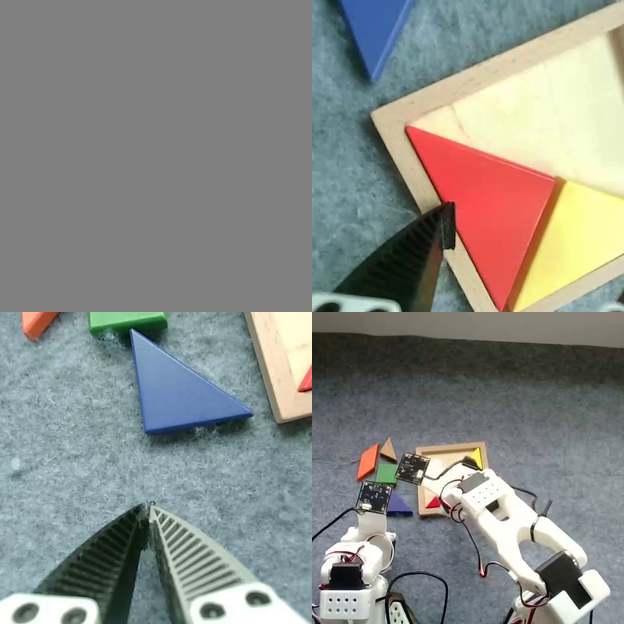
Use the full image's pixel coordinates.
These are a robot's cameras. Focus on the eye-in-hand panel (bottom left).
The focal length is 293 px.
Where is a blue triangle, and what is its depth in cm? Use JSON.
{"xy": [178, 393], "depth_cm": 12.6}
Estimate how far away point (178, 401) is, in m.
0.126
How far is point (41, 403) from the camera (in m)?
0.142
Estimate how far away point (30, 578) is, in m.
0.138
